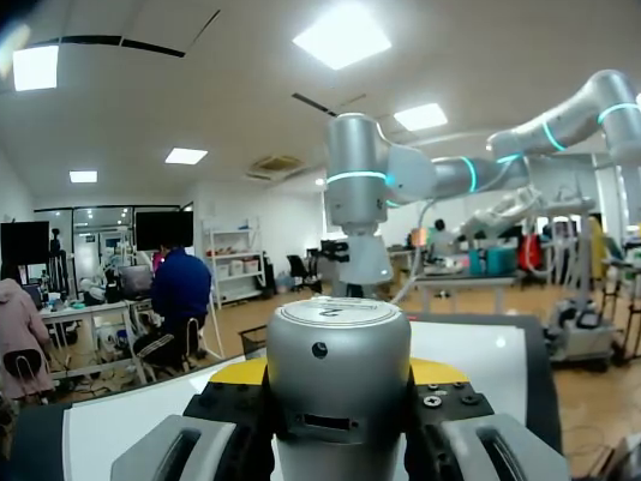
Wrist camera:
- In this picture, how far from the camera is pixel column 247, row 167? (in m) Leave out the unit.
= 4.52
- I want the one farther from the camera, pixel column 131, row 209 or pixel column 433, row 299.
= pixel column 131, row 209
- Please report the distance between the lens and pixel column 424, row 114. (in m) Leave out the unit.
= 2.85
